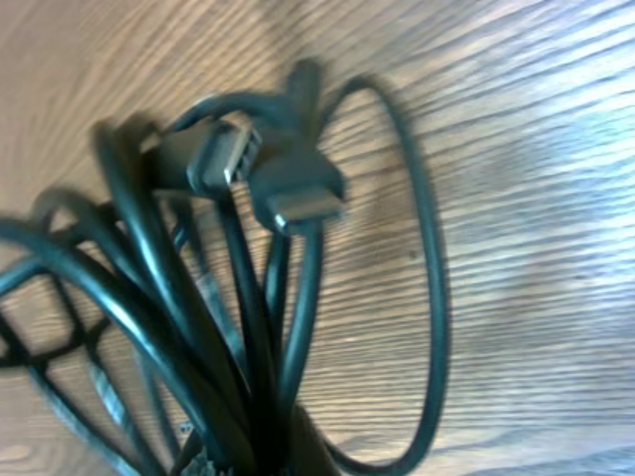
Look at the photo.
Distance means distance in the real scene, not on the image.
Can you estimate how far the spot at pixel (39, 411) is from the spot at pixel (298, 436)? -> 44.9 centimeters
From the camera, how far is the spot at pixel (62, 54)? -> 39.0 centimeters
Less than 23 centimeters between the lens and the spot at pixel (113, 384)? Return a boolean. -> false
